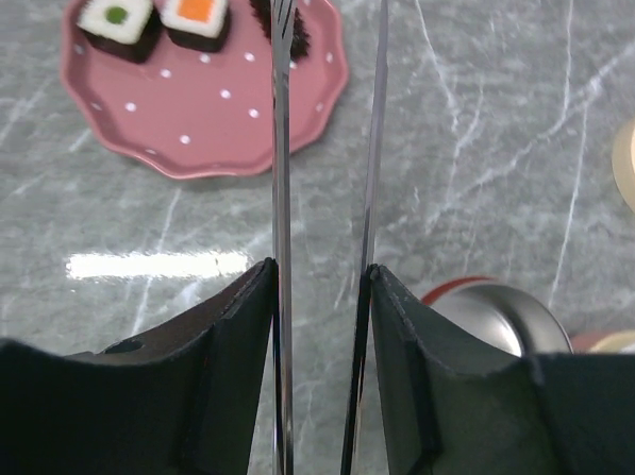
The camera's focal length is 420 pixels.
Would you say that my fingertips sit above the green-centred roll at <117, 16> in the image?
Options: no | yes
no
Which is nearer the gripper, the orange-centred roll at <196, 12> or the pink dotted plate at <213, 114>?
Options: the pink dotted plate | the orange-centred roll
the pink dotted plate
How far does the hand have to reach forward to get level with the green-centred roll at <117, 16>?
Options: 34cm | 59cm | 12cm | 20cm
20cm
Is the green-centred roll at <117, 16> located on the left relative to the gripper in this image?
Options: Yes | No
Yes
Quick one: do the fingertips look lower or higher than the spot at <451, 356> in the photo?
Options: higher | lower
higher
